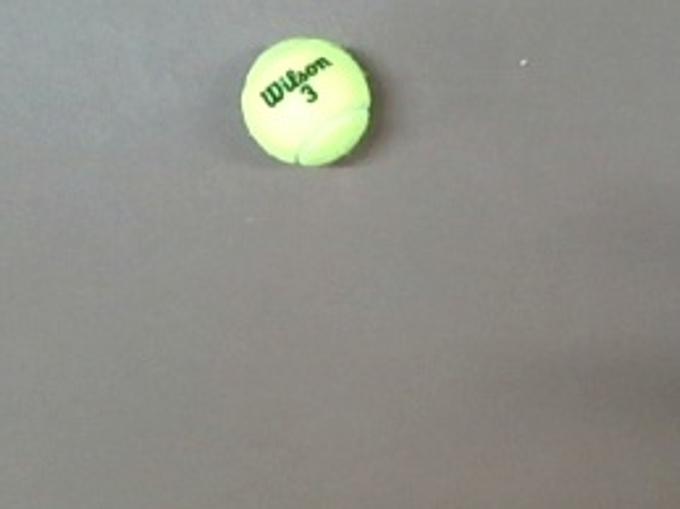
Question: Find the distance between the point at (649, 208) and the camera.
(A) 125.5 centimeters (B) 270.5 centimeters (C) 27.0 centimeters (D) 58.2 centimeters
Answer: (D) 58.2 centimeters

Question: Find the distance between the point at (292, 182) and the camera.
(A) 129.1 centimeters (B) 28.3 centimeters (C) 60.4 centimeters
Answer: (C) 60.4 centimeters

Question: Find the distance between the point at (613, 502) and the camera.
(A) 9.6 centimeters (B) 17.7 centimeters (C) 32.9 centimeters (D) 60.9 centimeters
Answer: (D) 60.9 centimeters

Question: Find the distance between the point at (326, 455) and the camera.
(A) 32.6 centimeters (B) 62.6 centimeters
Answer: (B) 62.6 centimeters

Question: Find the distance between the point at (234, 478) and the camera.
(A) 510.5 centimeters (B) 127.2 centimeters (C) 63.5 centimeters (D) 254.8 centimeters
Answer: (C) 63.5 centimeters

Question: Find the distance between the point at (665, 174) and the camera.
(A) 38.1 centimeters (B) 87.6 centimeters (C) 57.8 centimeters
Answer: (C) 57.8 centimeters

